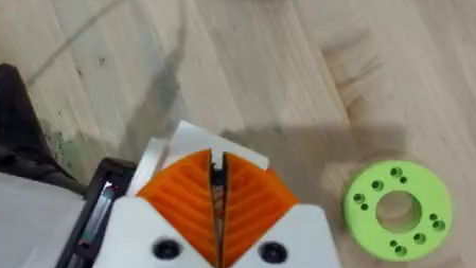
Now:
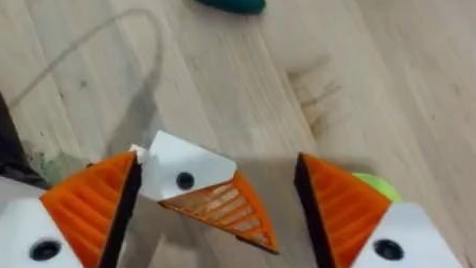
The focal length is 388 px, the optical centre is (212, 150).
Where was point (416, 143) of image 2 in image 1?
[465, 129]
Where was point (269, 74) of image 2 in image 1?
[302, 51]
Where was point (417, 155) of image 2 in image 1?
[465, 142]
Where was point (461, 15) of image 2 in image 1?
out of view
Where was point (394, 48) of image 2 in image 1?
[445, 21]
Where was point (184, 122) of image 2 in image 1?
[209, 102]
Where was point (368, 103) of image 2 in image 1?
[412, 83]
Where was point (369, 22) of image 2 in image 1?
out of view
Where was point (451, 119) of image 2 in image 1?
out of view
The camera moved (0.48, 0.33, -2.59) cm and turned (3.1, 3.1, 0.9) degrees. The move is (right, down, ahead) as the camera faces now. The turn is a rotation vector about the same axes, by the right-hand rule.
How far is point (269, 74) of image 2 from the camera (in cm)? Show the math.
Same point in image 1: (302, 51)
Lens distortion: small
With the camera's turn undone = (302, 51) rotated by (-3.1, -3.1, -0.9) degrees = (278, 73)
Disparity in x = 278 - 269 = 9 px, too small to triangulate
Depth ≈ 39.4 cm
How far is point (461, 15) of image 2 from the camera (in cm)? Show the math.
Same point in image 1: out of view, so can't triangulate
Depth ≈ 38.1 cm
